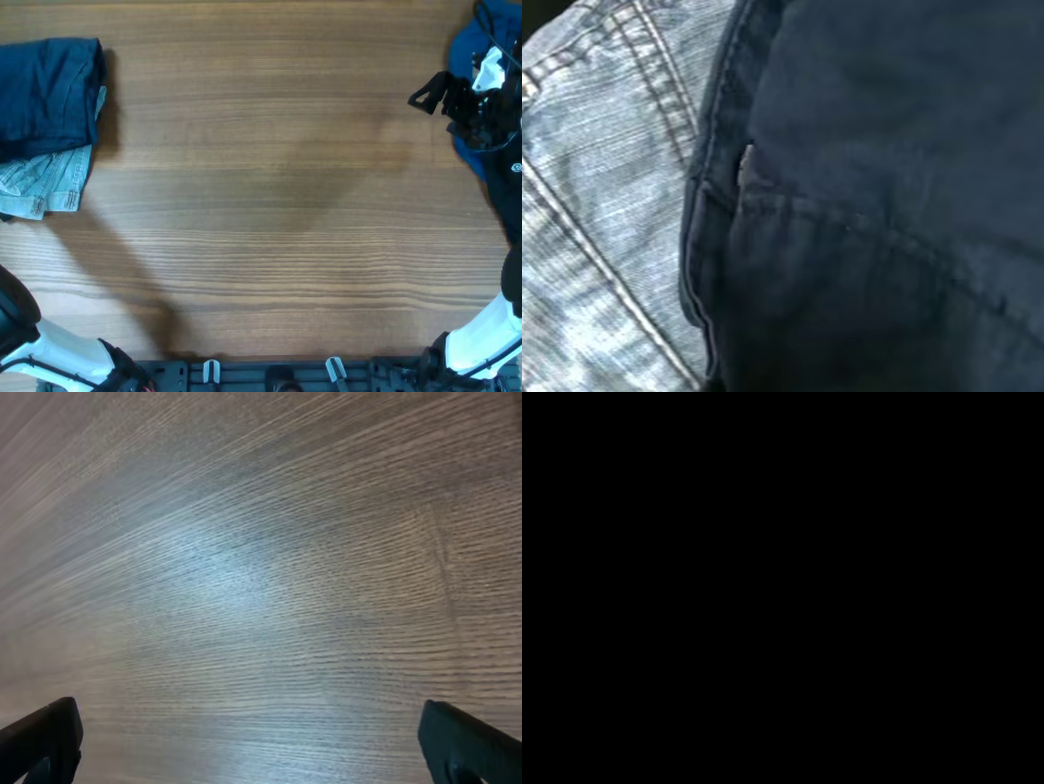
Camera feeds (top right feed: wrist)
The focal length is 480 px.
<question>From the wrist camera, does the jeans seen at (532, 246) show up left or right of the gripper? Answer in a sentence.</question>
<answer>Aligning the TCP with the jeans seen at (532, 246) requires a shift to the left.</answer>
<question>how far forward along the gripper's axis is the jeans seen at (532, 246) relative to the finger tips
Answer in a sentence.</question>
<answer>The forward distance from the fingertips along the gripper's axis to the jeans seen at (532, 246) is 6.1 cm.</answer>
